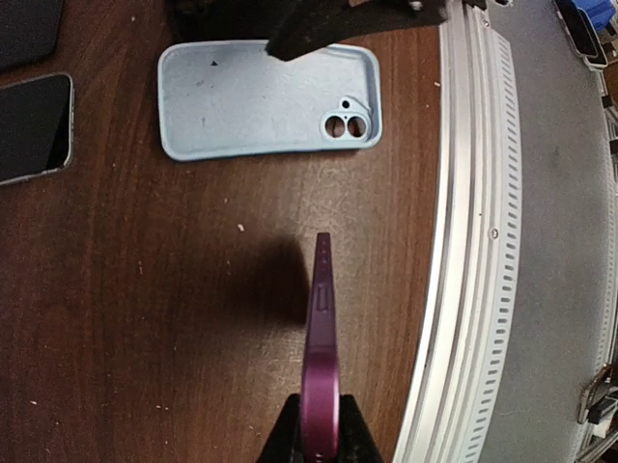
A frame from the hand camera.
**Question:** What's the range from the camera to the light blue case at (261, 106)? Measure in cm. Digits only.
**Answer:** 20.5

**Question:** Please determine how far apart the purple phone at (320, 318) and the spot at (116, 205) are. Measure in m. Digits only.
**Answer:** 0.161

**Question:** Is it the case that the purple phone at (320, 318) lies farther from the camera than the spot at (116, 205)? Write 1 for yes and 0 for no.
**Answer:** 0

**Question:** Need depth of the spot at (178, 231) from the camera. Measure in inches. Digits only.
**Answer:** 7.4

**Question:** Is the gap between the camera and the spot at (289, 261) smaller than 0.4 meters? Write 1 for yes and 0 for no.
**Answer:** 1

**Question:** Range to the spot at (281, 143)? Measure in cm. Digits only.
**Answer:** 20.9

